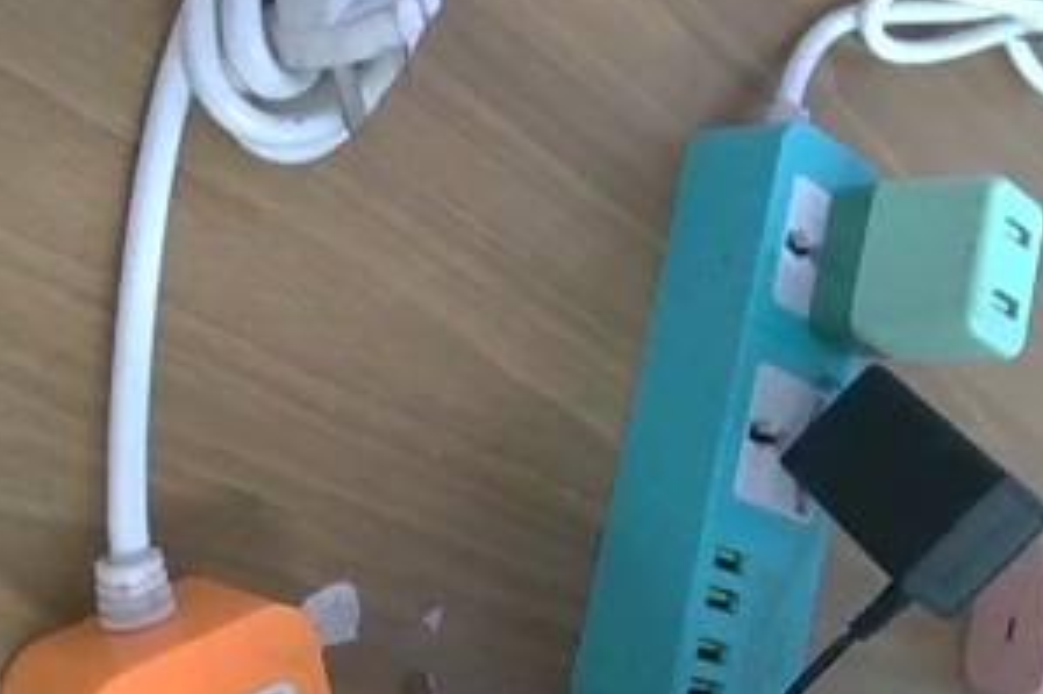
- Suppose the teal power strip was accidentally set down in the green adapter's spot. To return it, should it go left or right in this view? Return JSON.
- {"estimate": "left"}
- After turning this image 90 degrees to the left, is the teal power strip in the top or bottom half? Return JSON.
- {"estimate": "top"}
- Suppose the green adapter gets bumped leftward in the photo. Does that move it toward the centre? Return JSON.
- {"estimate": "yes"}
